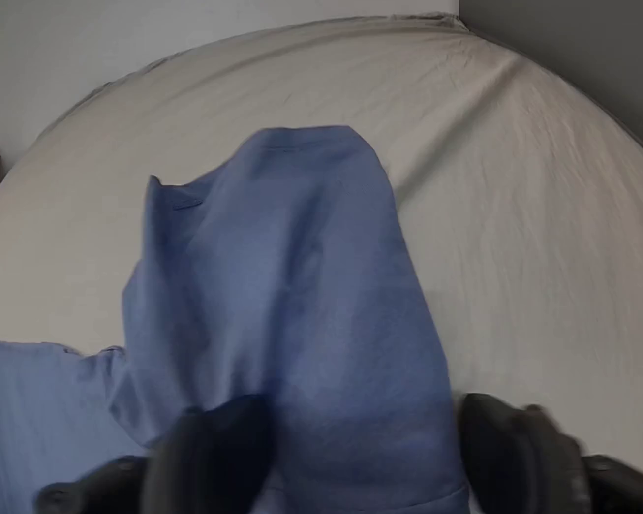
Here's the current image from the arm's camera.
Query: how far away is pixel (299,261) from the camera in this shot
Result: 14.3 centimetres
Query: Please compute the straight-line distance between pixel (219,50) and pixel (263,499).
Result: 81.9 centimetres
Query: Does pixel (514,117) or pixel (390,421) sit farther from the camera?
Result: pixel (514,117)
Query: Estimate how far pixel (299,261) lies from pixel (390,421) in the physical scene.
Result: 8.7 centimetres
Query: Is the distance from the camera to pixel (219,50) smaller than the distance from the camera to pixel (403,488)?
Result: nope
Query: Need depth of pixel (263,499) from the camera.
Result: 8.2 centimetres
